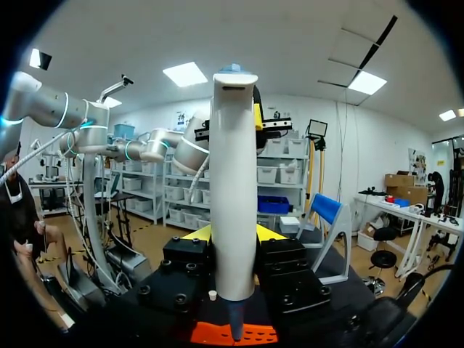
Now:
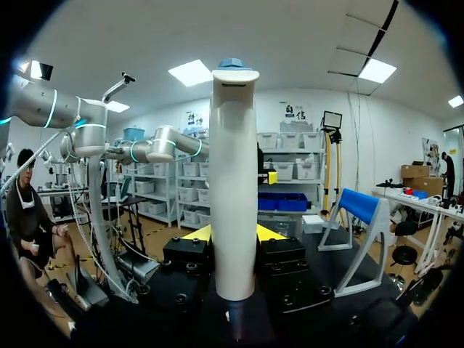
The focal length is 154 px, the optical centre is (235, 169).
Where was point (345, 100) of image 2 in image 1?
[332, 109]
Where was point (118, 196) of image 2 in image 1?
[109, 192]
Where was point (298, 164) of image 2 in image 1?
[281, 169]
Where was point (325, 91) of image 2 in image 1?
[314, 100]
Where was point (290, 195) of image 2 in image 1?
[272, 198]
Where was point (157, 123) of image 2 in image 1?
[148, 121]
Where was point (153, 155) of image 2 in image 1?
[146, 155]
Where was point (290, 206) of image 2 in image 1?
[272, 209]
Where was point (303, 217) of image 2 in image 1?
[281, 218]
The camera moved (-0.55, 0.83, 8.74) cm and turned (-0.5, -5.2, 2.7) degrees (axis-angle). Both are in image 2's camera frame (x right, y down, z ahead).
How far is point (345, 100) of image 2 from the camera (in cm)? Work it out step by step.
Same point in image 1: (332, 109)
Lens distortion: too large to triangulate
Depth ≈ 215.6 cm
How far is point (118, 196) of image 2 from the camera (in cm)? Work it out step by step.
Same point in image 1: (109, 192)
Lens distortion: too large to triangulate
Depth ≈ 112.1 cm
